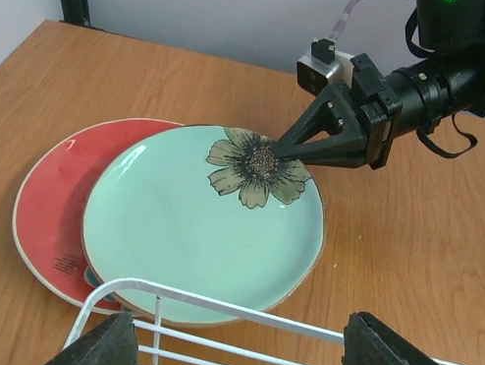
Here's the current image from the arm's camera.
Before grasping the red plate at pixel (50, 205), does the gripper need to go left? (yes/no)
Yes.
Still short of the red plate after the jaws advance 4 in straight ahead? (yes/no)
Yes.
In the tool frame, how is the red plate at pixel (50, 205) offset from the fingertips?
Left 6.4 in, down 2.9 in and forward 8.8 in.
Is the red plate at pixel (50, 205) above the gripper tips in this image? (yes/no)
Yes.
